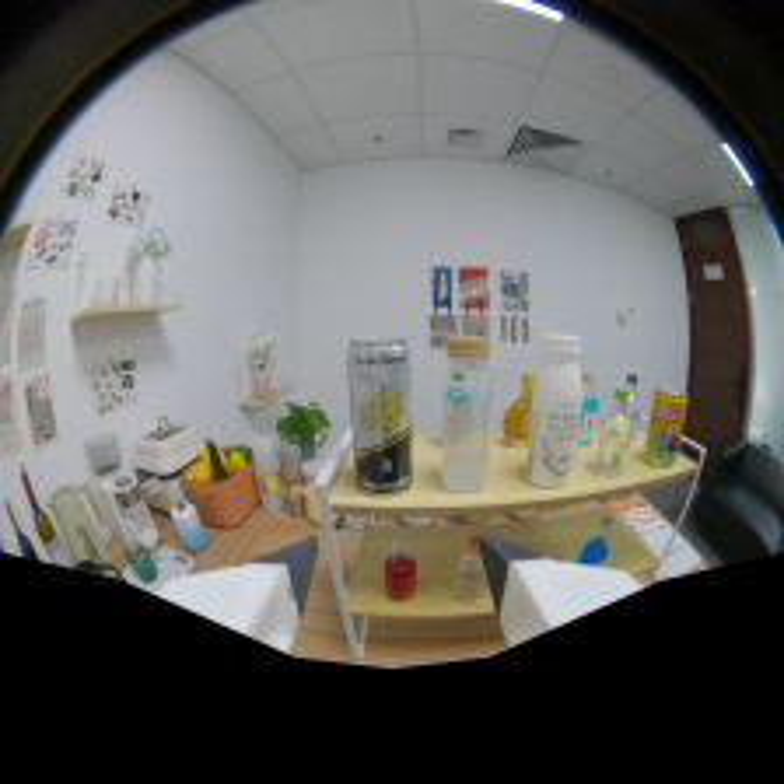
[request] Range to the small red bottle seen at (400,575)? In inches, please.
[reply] 12.1 inches
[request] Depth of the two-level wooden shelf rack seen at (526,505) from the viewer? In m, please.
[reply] 0.251 metres
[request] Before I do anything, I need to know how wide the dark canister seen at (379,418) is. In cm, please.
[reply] 5.2 centimetres
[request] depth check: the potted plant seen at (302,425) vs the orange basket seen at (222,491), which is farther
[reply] The potted plant
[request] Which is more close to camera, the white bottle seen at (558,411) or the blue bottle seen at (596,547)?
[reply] The white bottle
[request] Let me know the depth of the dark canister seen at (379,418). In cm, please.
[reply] 25.8 centimetres
